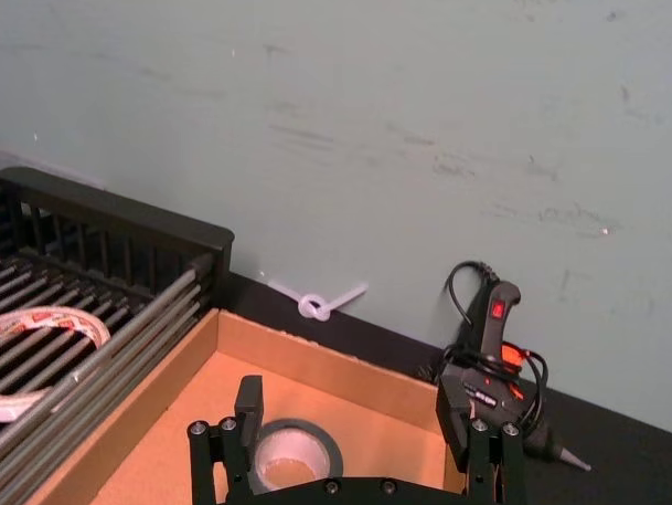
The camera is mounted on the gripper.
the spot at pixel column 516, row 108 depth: 29.9 cm
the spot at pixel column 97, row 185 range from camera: 46.5 cm
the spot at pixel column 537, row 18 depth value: 27.4 cm
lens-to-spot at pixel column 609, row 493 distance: 29.9 cm
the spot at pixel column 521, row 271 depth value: 34.5 cm
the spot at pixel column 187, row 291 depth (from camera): 30.6 cm
